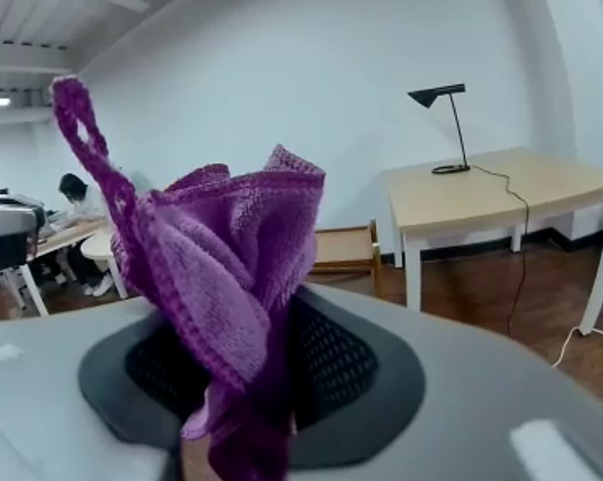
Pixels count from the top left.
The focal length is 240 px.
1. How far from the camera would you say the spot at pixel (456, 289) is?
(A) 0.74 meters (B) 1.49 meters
B
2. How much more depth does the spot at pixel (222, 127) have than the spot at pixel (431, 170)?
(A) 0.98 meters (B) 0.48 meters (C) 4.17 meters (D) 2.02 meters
B
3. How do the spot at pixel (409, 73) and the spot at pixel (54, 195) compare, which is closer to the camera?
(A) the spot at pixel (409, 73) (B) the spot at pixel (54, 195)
A
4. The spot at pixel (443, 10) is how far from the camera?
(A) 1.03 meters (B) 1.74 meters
A
